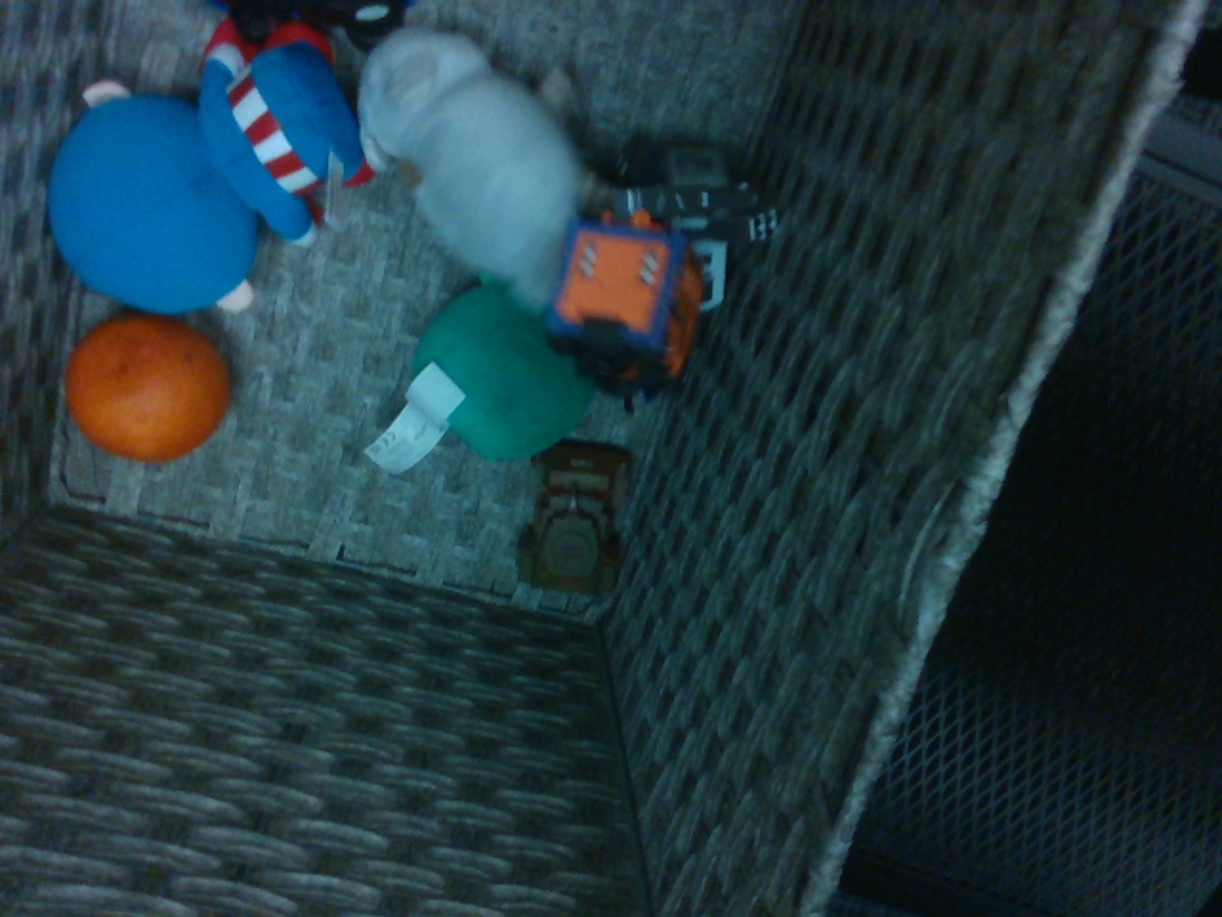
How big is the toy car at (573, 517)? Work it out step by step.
Actual span ≈ 7.6 cm
Opposite edges: (565, 591), (583, 443)
Span in pixels = √((583 − 565)² + (591 − 443)²) = 149 px
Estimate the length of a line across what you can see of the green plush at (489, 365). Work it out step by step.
Actual span ≈ 7.9 cm
Opposite edges: (445, 310), (552, 444)
Span in pixels = √((552 − 445)² + (444 − 310)²) = 171 px
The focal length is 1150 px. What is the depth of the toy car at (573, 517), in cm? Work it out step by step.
Depth = focal length × actual span / span in pixels = 1150 × 7.6 / 149 = 58.7 cm
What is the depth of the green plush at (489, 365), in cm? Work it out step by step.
Depth = focal length × actual span / span in pixels = 1150 × 7.9 / 171 = 53.1 cm
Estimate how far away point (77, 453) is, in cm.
56.2
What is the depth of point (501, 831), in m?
0.467
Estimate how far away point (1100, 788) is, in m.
0.709
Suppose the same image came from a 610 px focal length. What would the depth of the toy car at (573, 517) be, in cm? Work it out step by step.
Depth = focal length × actual span / span in pixels = 610 × 7.6 / 149 = 31.1 cm
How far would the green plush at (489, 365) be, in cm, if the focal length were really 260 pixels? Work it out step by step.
Depth = focal length × actual span / span in pixels = 260 × 7.9 / 171 = 12.0 cm
